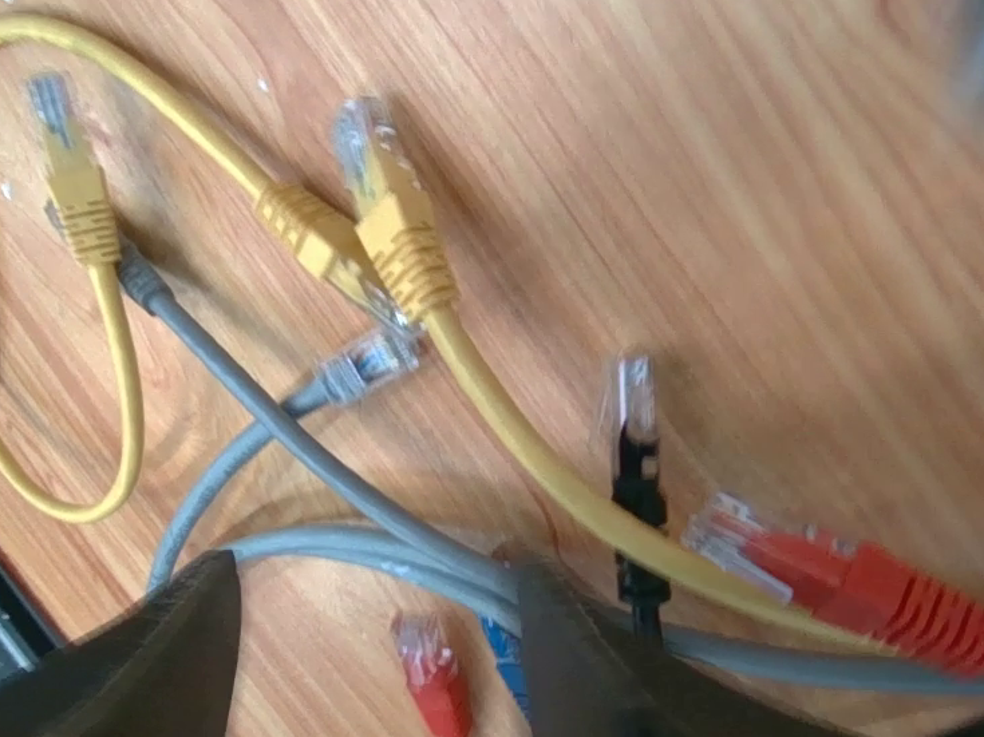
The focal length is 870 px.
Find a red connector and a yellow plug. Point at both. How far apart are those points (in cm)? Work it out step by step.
Red connector: at (842, 579), depth ≈ 14.0 cm
Yellow plug: at (395, 209), depth ≈ 15.4 cm
Difference across the image ≈ 9.7 cm
Depth difference = 15.4 − 14.0 = 1.4 cm
Total distance = √(difference across the image² + depth difference²) = √(9.7² + 1.4²) = 9.8 cm
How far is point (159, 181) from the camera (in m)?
0.214
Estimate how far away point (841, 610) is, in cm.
14.1
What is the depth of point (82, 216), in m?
0.206
